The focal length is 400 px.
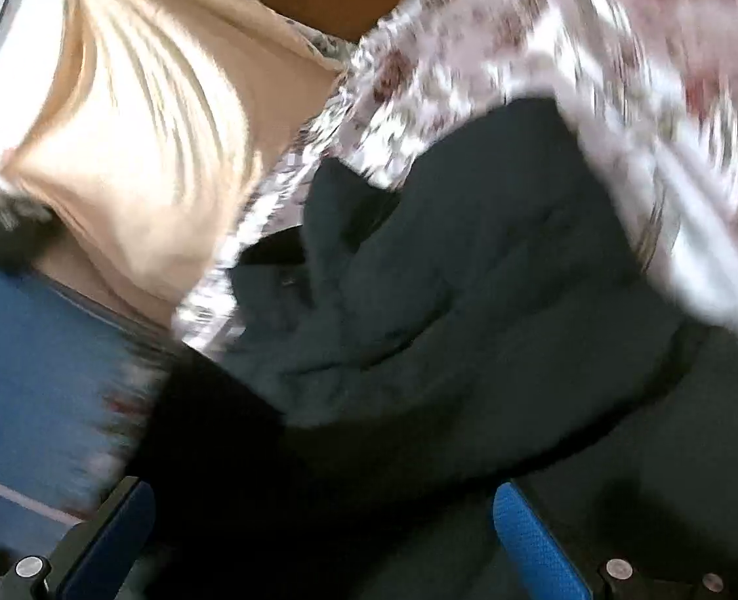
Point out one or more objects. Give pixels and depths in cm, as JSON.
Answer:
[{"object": "jacket", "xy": [450, 316], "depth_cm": 22.1}]

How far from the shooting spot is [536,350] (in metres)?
0.163

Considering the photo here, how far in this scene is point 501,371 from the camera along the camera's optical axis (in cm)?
17.3

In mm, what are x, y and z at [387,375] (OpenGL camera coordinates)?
(11, -44, -237)

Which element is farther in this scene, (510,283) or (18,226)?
(18,226)

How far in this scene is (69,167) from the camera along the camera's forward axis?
4.396 feet

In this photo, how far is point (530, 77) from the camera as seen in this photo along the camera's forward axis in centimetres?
33.4

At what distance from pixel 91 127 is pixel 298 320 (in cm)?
161.2

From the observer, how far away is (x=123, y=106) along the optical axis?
1.267 metres

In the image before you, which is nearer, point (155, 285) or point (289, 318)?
point (289, 318)

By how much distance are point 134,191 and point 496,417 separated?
1.540 metres

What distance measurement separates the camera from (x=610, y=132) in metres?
0.216

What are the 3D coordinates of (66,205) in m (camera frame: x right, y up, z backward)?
(-1.220, 0.453, -1.312)

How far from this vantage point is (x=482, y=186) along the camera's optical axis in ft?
0.861

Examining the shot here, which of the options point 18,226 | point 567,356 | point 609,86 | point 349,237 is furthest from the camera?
point 18,226

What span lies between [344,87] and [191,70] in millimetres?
544

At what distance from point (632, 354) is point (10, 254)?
1701 mm

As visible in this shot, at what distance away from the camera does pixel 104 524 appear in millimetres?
70
